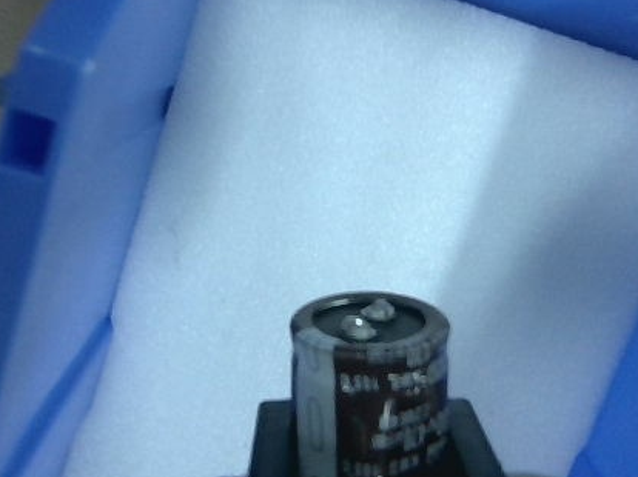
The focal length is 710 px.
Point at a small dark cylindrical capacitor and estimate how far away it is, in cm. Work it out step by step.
Position in the image: (370, 350)
Opposite edges: (296, 420), (446, 420)
Span in pixels = 446 − 296 = 150 px
True span ≈ 2.9 cm
Depth = focal length × true span ÷ span in pixels = 710 × 2.9 ÷ 150 = 13.7 cm
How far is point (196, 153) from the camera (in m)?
0.260
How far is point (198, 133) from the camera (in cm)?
25.9
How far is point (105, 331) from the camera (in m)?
0.269
